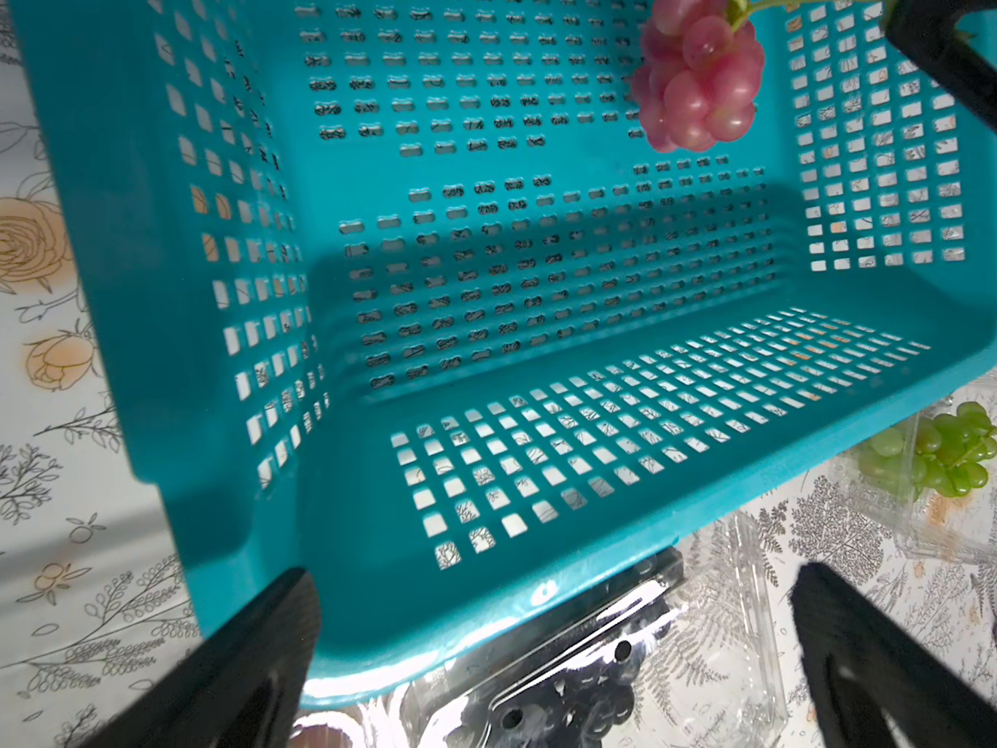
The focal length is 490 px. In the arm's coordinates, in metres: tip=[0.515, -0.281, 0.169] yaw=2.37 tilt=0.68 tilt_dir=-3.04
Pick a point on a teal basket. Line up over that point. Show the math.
Teal basket: pixel (476, 339)
Where the gripper would land: (437, 471)
Offset right in the picture ≈ 0.033 m
Offset up in the picture ≈ 0.041 m
Picture right, in the arm's axes = (cos(yaw), sin(yaw)) = (cos(2.37), sin(2.37)) = (-0.717, 0.697)
Picture up, in the arm's axes = (-sin(yaw), cos(yaw)) = (-0.697, -0.717)
Move = offset right × picture right + offset up × picture up = 0.033 × (-0.717, 0.697) + 0.041 × (-0.697, -0.717) = (-0.052, -0.006) m
New position = tip + move = (0.515, -0.281) + (-0.052, -0.006) = (0.463, -0.287) m
Distance to move = √((-0.052)² + (-0.006)²) = 0.052 m
Lined up before moving (within 0.02 m)? 0.052 ≥ 0.02, so no
